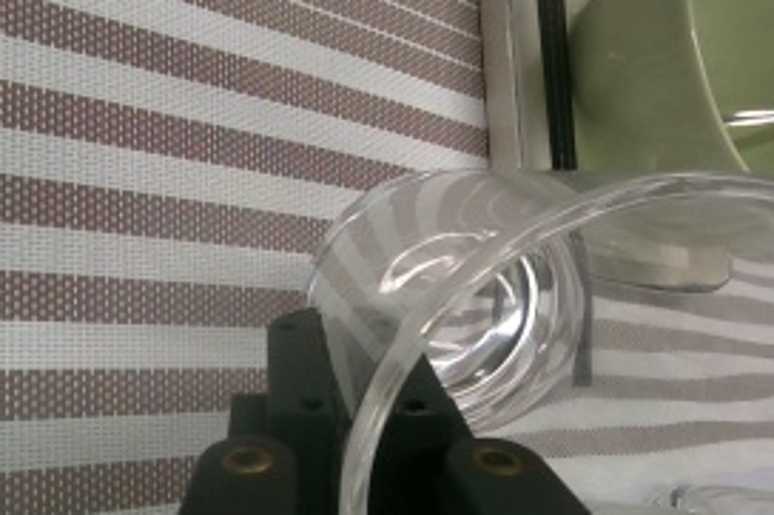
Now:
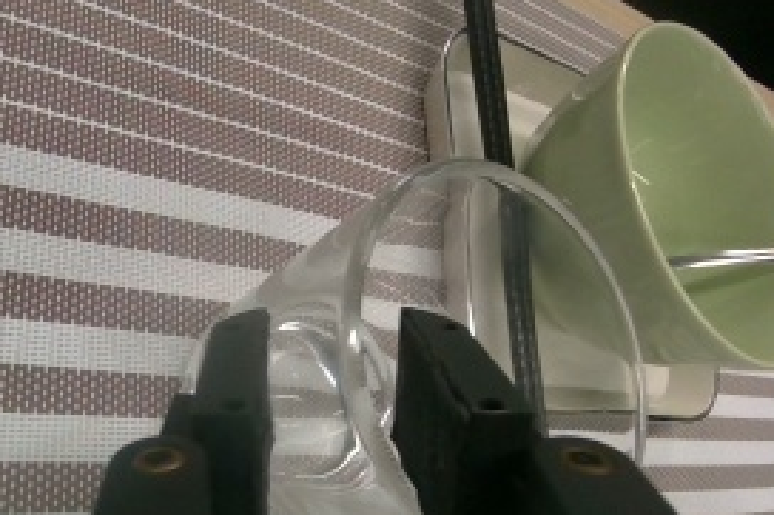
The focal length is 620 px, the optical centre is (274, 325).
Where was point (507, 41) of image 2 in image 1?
out of view
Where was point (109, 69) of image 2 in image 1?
out of view
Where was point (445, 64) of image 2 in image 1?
out of view
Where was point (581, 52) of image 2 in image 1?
out of view
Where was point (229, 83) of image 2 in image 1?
out of view
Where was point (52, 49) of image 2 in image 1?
out of view
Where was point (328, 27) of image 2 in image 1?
out of view
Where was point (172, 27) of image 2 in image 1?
out of view
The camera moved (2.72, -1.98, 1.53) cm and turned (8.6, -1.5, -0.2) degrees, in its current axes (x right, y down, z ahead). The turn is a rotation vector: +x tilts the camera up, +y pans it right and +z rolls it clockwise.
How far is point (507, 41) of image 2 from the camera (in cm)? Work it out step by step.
In image 1: out of view, so can't triangulate
Depth ≈ 25.2 cm
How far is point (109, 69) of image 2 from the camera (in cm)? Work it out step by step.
In image 1: out of view, so can't triangulate
Depth ≈ 17.7 cm
